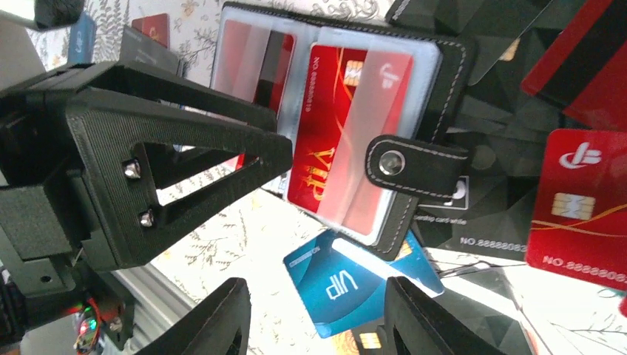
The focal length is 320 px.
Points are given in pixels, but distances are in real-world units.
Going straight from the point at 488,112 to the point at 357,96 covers 0.056 m.
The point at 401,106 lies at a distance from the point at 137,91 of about 0.124 m.
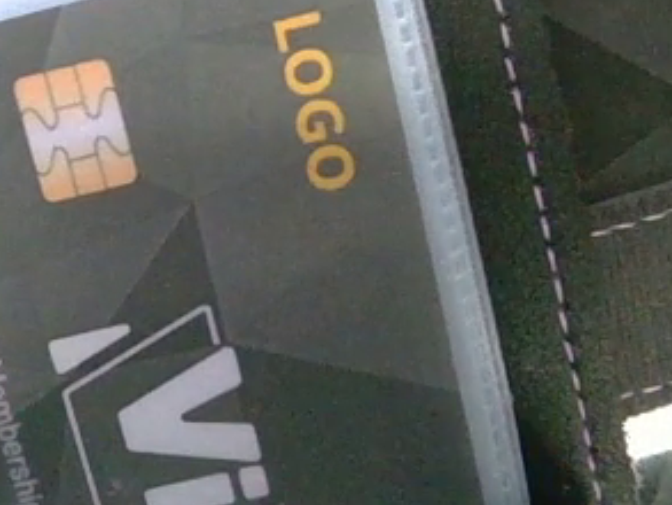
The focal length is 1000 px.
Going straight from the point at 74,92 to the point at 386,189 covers 0.028 m.
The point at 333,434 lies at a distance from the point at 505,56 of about 0.037 m.
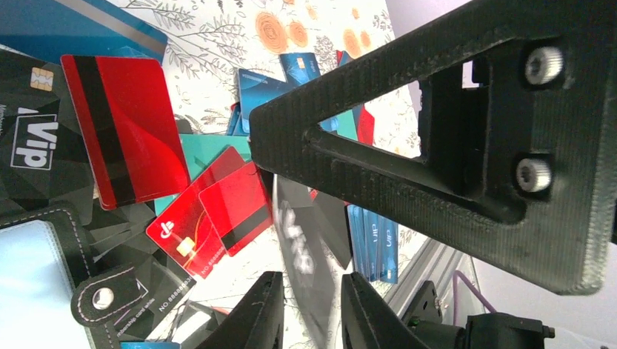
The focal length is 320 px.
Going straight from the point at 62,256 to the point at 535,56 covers 0.200 m.
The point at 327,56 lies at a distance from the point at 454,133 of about 0.265 m.
